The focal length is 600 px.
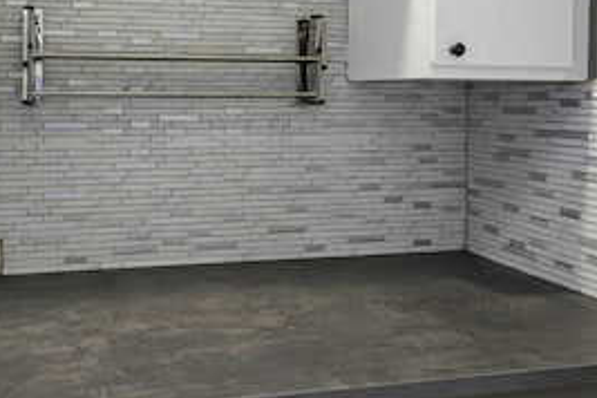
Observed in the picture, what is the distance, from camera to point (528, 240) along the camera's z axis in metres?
1.78

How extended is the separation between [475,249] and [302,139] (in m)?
0.63

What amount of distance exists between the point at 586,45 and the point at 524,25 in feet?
0.59

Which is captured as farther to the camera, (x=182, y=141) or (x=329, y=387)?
(x=182, y=141)

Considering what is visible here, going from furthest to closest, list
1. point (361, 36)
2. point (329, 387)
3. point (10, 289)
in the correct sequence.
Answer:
point (361, 36) → point (10, 289) → point (329, 387)

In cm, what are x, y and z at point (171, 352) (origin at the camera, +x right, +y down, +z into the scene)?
(-24, 27, 111)

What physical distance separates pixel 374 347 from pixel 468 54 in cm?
68

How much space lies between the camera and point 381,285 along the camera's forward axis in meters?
1.62

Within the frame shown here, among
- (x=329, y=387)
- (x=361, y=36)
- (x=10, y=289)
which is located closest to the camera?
(x=329, y=387)

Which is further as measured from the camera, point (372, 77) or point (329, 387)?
point (372, 77)

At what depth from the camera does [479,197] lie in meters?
1.94

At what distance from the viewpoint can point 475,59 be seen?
4.66 feet

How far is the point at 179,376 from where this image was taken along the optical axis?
1.02 m

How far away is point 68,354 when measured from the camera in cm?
107

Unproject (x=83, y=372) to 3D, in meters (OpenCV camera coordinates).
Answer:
(-0.37, 0.29, 1.01)

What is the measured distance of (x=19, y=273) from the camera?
150 centimetres

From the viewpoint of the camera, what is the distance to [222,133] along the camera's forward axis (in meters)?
1.67

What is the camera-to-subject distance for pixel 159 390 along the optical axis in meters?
0.96

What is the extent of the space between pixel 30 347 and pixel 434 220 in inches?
50.3

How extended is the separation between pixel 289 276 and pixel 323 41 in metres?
0.64

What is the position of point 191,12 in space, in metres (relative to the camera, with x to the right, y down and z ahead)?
(-0.30, -0.52, 1.57)

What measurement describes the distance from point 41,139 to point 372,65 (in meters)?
0.90
